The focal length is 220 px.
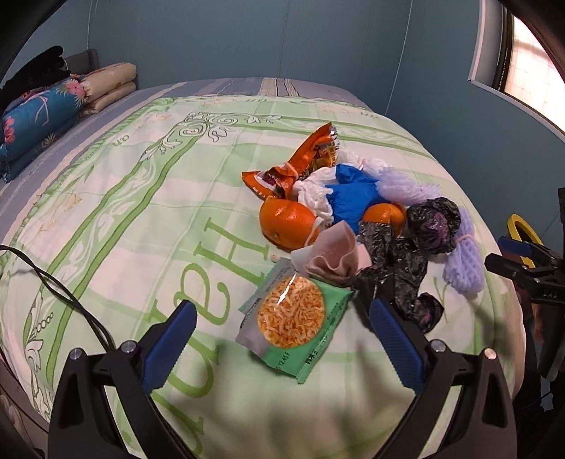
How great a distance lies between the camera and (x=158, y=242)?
0.206m

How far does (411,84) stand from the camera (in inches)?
38.34

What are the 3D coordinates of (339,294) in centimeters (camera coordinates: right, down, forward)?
(4.0, 3.8, 14.6)

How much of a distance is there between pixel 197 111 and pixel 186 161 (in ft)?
0.962

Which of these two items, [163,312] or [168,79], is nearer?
[163,312]

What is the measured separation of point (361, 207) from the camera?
0.231 metres

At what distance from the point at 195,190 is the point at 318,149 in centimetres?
17.5

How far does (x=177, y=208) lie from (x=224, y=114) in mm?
363

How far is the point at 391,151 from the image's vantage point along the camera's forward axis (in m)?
0.395

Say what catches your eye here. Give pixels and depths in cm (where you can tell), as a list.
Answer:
- orange wrapper (300, 166): 27.1 cm
- black cable (60, 290)
- blue glove (353, 198): 23.6 cm
- green patterned bedspread (141, 219): 22.8 cm
- pink cloth (332, 258): 14.2 cm
- green snack packet (293, 318): 13.1 cm

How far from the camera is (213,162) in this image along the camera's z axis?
0.320 metres

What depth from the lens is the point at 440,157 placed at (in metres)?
0.827

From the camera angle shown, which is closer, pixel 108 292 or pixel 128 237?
pixel 108 292

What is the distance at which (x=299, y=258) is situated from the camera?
0.496 feet

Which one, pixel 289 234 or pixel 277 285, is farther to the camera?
pixel 289 234

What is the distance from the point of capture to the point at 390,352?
84 millimetres

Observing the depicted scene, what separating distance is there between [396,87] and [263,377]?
184.6cm

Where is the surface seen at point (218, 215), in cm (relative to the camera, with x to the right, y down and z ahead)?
(-7.5, -2.9, 24.1)
